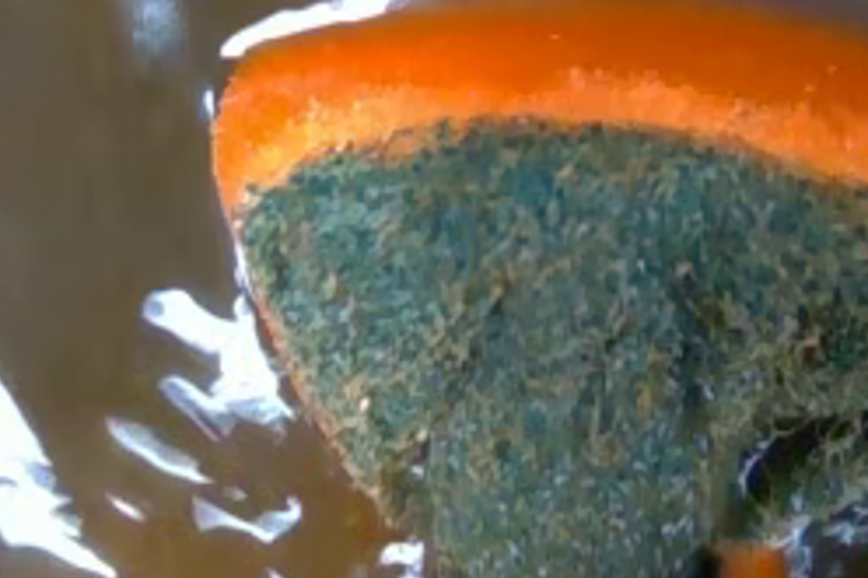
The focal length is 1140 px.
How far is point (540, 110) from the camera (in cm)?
7.3
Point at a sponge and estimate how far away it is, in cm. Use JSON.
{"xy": [645, 225], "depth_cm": 7.3}
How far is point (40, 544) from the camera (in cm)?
9.5
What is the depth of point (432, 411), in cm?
7.5
